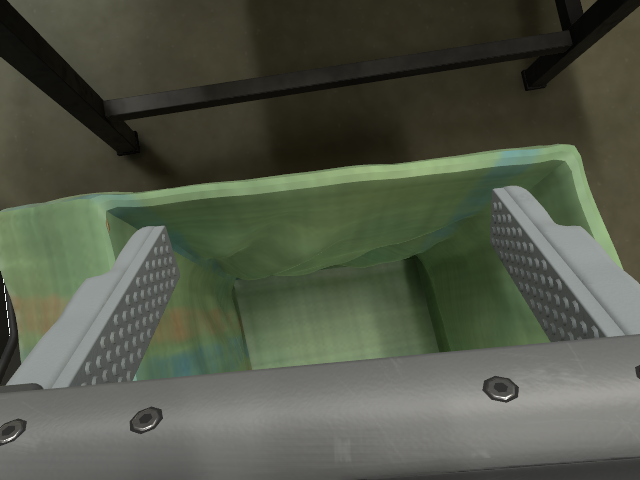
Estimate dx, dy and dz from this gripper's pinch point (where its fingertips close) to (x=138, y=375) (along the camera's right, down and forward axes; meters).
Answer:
(-0.157, 0.117, 0.256)

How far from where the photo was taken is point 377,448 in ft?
0.205

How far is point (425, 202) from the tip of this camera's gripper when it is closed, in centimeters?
38.2

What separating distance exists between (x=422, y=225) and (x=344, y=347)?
1.570ft

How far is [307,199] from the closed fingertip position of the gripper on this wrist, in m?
0.303

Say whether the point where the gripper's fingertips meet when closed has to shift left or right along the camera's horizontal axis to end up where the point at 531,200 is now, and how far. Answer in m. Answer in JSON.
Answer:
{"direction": "right", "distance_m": 0.059}

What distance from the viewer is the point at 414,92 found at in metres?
1.086

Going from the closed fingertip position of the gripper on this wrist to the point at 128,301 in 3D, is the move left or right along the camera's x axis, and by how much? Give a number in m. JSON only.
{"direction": "left", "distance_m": 0.053}

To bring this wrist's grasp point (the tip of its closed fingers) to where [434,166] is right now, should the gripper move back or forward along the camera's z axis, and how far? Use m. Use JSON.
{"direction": "forward", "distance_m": 0.286}

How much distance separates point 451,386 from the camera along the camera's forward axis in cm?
7.0

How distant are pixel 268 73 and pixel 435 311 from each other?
24.27 inches

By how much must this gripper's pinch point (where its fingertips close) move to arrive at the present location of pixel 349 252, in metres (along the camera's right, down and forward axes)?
(0.036, 0.019, 0.495)

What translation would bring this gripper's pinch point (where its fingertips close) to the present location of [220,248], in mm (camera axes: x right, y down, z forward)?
(-112, 11, 379)

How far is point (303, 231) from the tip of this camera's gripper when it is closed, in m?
0.367

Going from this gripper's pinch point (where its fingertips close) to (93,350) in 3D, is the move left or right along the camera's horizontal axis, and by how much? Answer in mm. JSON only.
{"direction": "left", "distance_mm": 53}

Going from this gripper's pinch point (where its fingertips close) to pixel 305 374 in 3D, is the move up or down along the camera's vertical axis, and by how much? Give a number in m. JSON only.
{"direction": "down", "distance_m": 0.023}

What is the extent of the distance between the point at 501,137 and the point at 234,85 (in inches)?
23.24

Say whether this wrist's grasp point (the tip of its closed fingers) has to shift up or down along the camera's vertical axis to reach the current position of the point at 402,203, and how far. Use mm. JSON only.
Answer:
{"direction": "up", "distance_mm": 36}

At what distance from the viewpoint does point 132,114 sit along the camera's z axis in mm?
860

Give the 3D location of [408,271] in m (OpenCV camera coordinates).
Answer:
(0.185, 0.066, 1.034)
